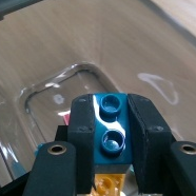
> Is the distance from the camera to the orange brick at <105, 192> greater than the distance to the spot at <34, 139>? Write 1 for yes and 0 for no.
0
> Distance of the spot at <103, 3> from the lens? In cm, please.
24.9
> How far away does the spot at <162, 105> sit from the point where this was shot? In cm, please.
26.0
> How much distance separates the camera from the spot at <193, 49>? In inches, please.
6.8
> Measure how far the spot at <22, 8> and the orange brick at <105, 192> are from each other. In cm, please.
20.0
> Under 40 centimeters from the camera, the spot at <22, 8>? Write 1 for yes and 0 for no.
1
